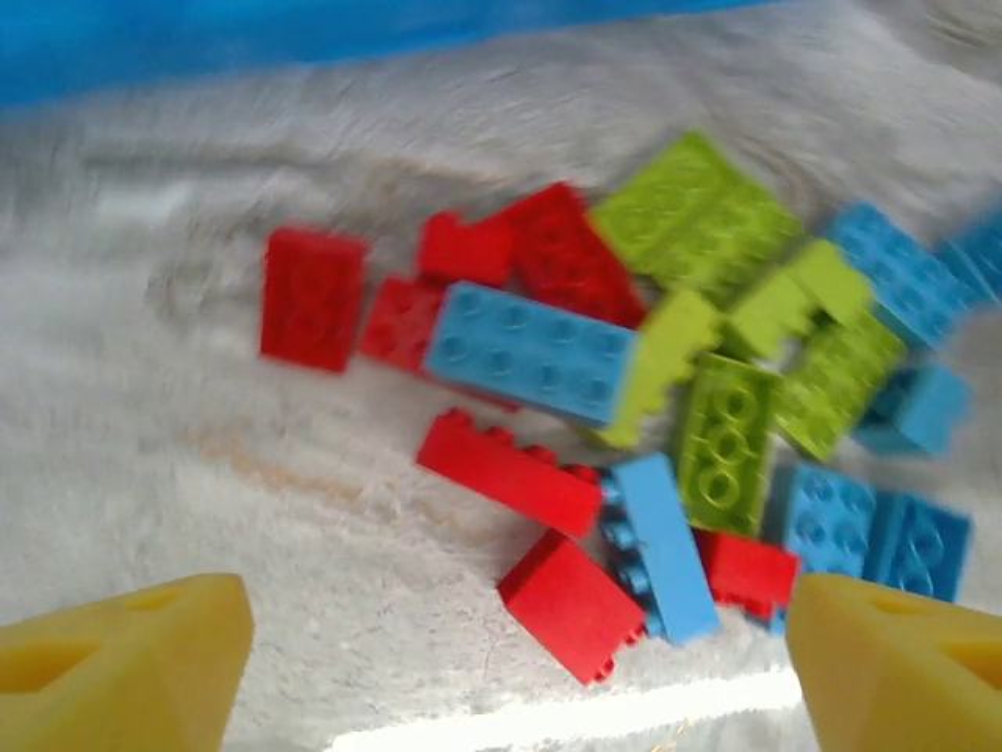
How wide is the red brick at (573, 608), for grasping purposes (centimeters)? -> around 3.1 cm
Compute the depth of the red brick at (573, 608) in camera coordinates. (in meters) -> around 0.204 m
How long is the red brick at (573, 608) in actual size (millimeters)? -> around 44 mm
